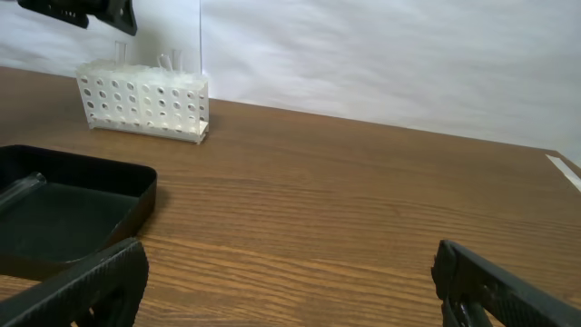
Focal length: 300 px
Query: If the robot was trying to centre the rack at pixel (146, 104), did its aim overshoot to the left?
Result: no
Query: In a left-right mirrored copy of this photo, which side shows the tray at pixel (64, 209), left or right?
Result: right
